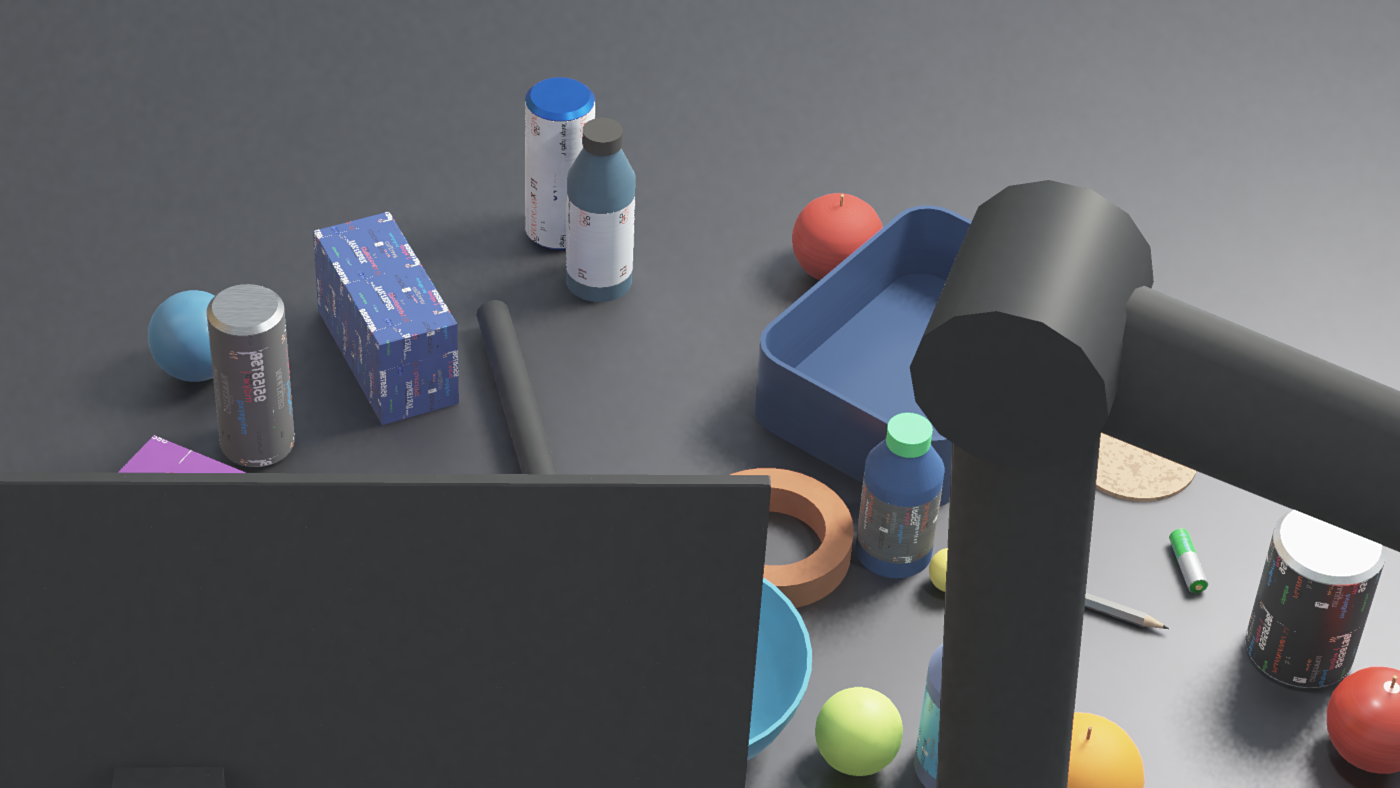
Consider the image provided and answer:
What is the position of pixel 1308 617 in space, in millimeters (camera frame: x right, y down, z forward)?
(400, 147, 1798)

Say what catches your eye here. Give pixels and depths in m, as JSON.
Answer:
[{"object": "ball", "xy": [858, 731], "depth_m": 1.738}]

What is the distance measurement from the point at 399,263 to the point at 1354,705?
29.43 inches

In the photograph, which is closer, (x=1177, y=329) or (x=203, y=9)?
(x=1177, y=329)

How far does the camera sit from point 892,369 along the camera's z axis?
205.9 centimetres

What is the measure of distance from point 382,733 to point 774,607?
465 mm

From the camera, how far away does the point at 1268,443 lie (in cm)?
112.6

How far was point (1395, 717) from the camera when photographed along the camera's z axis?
1754 mm

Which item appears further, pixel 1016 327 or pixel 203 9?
pixel 203 9

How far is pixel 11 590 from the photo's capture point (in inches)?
51.55

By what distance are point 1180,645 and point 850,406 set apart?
28.3 cm

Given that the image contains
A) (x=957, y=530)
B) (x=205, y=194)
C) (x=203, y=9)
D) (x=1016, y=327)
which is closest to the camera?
(x=1016, y=327)

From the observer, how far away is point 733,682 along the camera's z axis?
4.512ft

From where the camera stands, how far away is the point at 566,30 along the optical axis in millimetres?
2364

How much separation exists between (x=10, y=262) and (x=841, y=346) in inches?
25.31

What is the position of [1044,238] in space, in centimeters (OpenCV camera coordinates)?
(14.0, -6.3, 111.4)

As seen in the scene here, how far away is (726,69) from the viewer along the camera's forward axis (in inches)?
91.84

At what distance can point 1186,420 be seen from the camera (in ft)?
3.681
